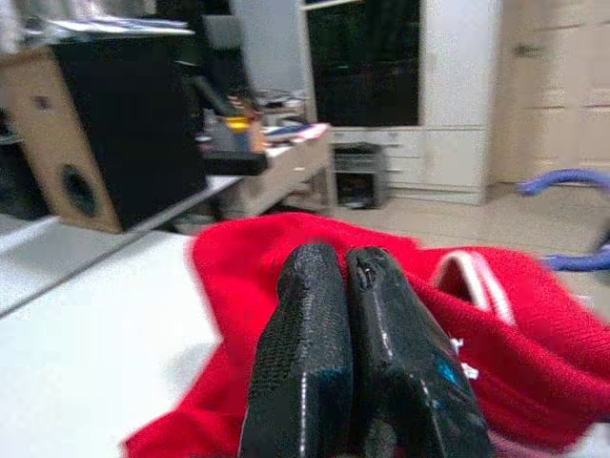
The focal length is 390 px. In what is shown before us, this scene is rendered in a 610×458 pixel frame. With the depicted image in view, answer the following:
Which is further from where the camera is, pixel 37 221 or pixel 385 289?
pixel 37 221

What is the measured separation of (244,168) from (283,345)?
917mm

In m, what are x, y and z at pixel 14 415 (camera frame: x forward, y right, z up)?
(0.370, -0.281, -0.179)

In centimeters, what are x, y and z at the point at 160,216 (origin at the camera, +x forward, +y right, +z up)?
(78.6, -30.0, 2.5)

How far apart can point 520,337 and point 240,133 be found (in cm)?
99.2

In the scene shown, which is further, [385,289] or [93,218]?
[93,218]

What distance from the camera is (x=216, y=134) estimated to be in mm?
1017

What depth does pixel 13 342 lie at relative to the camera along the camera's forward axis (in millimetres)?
474

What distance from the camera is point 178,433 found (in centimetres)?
28.6

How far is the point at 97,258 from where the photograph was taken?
2.155 ft

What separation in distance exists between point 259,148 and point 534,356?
106.6 centimetres

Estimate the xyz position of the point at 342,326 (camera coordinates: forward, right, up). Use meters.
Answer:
(0.064, 0.006, -0.016)

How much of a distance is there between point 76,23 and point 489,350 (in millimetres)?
857

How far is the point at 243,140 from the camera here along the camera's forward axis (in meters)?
1.036

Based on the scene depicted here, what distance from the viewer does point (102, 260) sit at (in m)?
0.653

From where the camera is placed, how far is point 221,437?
272 millimetres

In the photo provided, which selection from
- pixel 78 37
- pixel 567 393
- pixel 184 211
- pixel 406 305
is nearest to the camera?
pixel 406 305

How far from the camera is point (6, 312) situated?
54.1 cm

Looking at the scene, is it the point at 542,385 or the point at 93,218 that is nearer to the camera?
the point at 542,385

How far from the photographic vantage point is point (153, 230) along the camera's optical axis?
0.750m

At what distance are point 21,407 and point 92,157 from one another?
0.417 meters

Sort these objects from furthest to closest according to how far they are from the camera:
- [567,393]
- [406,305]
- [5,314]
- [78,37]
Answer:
[78,37] > [5,314] > [567,393] > [406,305]

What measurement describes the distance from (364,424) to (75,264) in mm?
708
